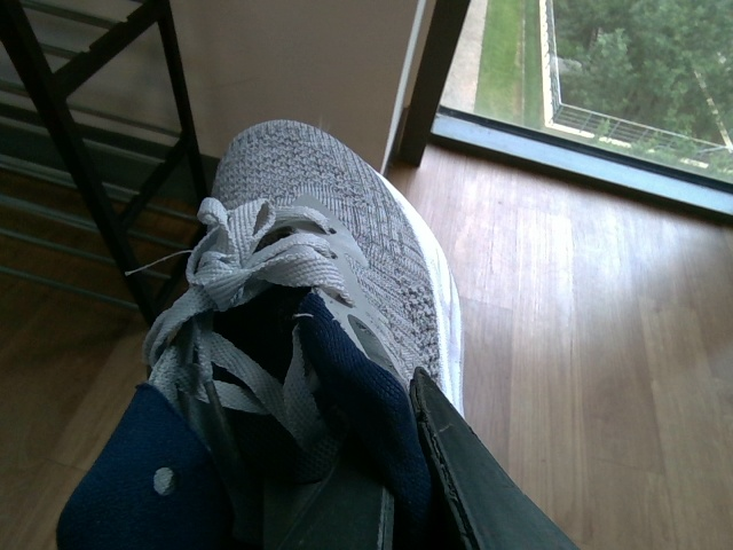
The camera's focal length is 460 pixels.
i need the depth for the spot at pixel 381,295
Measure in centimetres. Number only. 13.2
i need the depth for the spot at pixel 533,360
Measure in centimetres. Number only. 73.2
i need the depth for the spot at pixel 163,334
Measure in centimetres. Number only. 10.8
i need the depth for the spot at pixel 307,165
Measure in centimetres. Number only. 17.3
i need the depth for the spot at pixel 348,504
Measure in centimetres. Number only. 6.1
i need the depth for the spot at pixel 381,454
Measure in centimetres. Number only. 6.8
